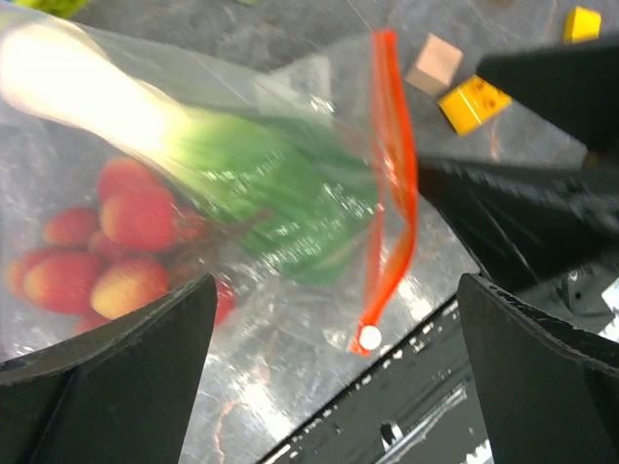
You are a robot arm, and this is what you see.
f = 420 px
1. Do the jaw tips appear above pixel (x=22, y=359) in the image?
yes
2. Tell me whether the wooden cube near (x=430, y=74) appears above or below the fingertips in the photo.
above
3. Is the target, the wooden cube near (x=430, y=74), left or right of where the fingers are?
right
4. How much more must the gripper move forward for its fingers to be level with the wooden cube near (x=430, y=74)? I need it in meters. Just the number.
0.217
